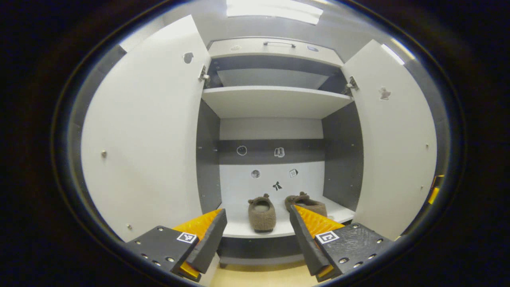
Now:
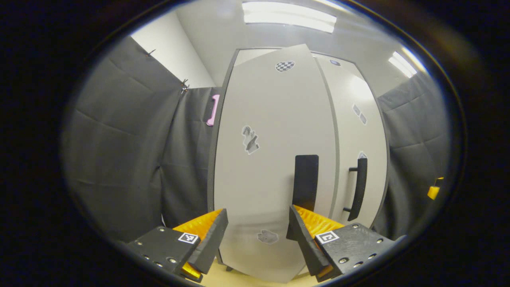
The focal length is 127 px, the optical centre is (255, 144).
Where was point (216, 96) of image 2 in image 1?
hidden
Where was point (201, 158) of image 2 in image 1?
hidden
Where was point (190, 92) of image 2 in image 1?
hidden
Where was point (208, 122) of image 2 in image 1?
hidden
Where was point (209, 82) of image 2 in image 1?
hidden
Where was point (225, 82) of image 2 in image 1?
hidden
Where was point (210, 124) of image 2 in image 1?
hidden
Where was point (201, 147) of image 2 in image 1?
hidden
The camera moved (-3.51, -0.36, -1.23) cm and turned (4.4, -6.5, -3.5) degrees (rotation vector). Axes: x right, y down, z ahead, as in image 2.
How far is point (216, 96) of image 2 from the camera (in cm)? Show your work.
Match in image 1: hidden, so can't triangulate
Depth by eye: about 108.5 cm
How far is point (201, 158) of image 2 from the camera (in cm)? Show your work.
Match in image 1: hidden, so can't triangulate
Depth by eye: about 91.1 cm
